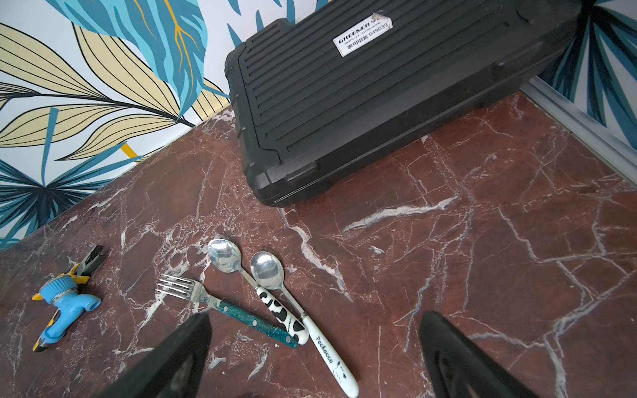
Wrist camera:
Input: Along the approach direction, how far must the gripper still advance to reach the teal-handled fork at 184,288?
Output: 17.3 cm
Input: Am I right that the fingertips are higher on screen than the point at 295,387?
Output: Yes
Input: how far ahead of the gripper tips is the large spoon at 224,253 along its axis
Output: 17.2 cm
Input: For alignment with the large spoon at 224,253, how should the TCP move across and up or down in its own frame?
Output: Left: 12.1 cm, then down: 11.1 cm
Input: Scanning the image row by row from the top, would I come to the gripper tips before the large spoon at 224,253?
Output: No
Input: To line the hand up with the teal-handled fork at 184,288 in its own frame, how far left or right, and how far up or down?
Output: Left: 19.1 cm, then down: 17.2 cm
